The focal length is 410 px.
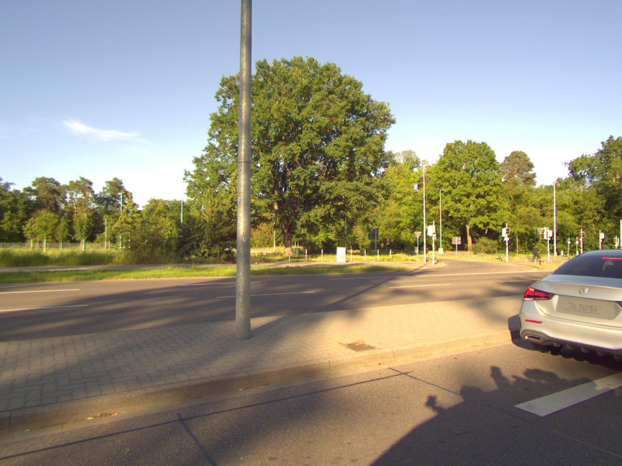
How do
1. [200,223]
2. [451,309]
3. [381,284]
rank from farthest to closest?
1. [200,223]
2. [381,284]
3. [451,309]

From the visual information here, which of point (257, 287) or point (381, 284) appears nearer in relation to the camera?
point (257, 287)

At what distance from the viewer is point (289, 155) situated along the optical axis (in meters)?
39.0

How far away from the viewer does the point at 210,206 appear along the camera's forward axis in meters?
26.4

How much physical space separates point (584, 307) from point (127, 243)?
24473 mm

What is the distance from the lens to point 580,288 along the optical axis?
4532 millimetres

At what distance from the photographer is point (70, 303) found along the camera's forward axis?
837 centimetres

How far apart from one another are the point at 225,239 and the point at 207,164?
18008mm

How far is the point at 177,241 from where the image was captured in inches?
1019

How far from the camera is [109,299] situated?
9.04 meters

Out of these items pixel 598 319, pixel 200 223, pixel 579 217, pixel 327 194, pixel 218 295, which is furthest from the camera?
pixel 579 217

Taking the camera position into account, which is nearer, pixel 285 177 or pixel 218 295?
pixel 218 295

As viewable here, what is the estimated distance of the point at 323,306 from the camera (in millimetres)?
8700

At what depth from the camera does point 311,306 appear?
28.0ft

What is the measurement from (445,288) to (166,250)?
60.7ft

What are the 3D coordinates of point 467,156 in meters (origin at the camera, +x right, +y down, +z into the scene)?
(28.98, -13.66, 77.90)

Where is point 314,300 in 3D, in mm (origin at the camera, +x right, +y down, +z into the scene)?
(74, 1490, 9414)

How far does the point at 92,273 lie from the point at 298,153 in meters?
31.2

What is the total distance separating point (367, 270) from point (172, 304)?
1380cm

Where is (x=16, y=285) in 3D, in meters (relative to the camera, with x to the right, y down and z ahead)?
(-8.82, 1.49, 11.70)

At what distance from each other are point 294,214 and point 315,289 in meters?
32.3

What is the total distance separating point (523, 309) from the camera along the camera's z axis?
4.96 m

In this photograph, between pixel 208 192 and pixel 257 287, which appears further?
pixel 208 192
